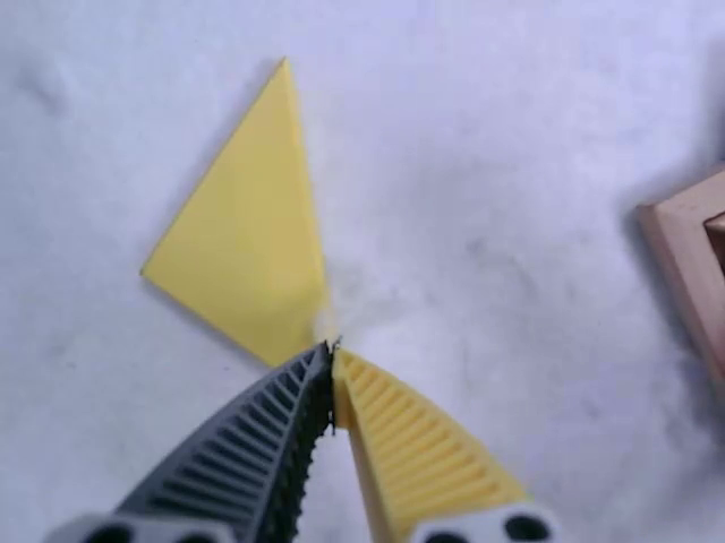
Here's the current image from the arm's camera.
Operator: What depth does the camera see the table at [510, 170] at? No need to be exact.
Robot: 14 cm, roughly.
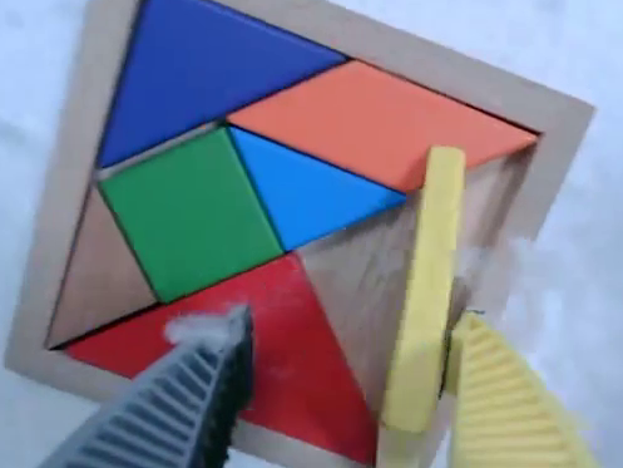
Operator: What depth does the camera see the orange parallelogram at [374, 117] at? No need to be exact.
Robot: 14 cm, roughly.
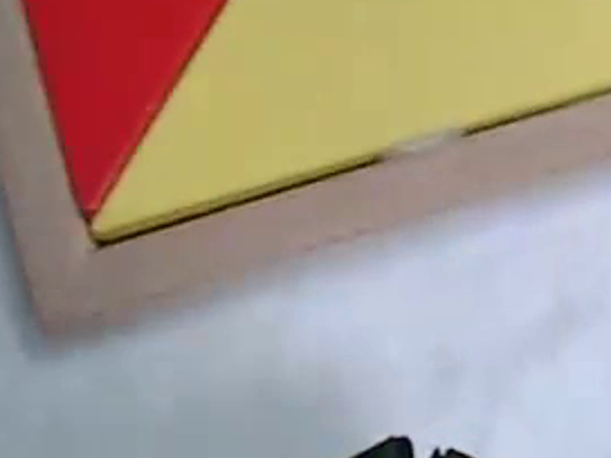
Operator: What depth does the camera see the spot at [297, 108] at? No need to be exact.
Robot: 17 cm, roughly.
